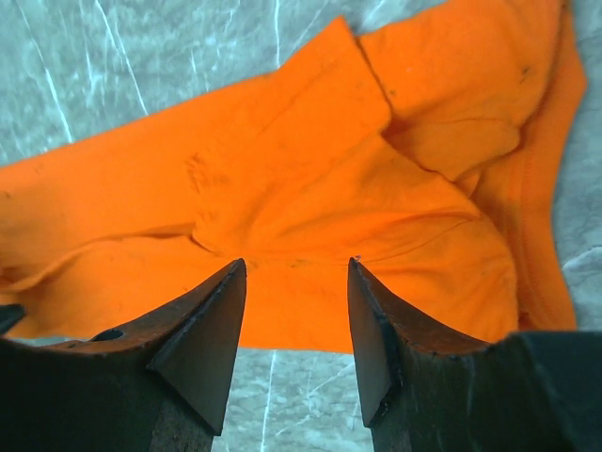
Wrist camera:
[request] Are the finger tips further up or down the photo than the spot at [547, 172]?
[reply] Down
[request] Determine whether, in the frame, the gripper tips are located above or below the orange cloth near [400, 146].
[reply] Below
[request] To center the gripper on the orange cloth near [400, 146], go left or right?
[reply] Right
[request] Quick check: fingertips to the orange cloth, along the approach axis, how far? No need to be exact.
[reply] Approx. 8cm
